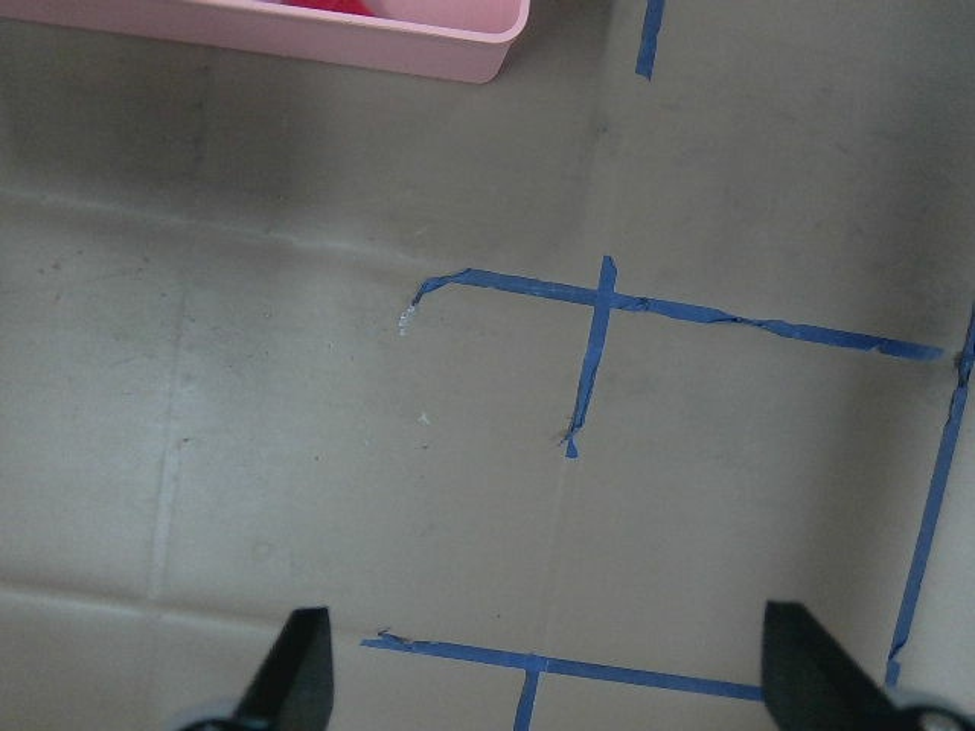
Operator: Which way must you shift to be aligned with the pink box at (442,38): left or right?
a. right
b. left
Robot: b.
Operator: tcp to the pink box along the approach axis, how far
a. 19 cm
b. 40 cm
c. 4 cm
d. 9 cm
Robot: a.
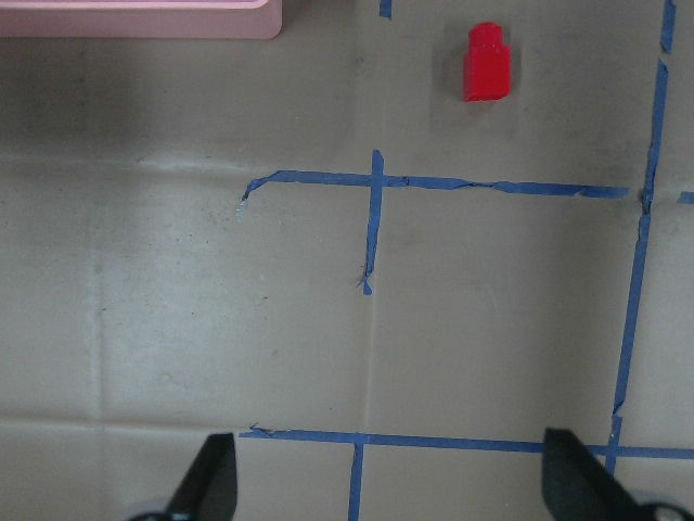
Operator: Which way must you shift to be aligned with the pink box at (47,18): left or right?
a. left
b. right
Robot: a.
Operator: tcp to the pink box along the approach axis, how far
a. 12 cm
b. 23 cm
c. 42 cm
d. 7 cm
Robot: b.
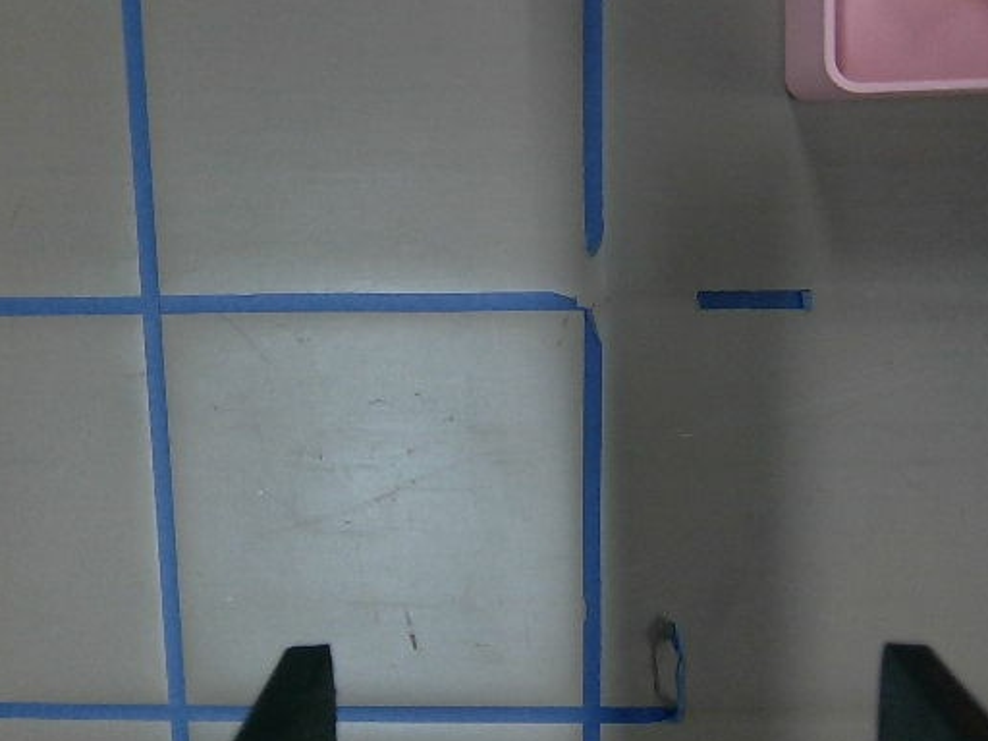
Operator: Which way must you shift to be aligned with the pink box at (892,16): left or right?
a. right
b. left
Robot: a.
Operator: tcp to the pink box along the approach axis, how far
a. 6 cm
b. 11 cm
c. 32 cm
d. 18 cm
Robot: c.
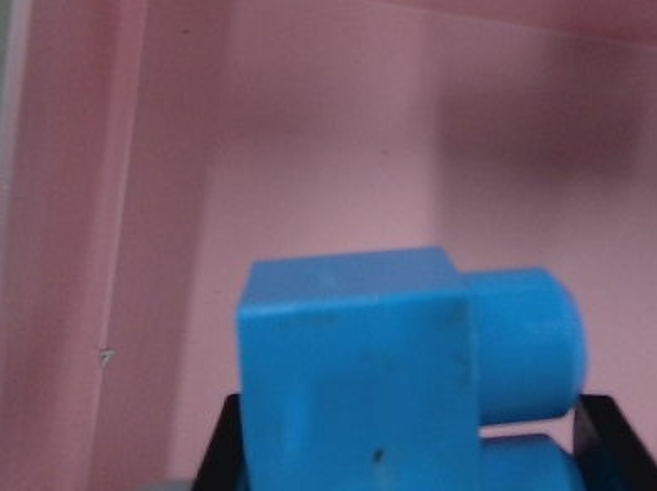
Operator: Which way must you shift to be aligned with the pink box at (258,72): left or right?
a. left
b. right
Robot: a.
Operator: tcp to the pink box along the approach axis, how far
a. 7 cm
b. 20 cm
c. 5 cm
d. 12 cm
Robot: d.
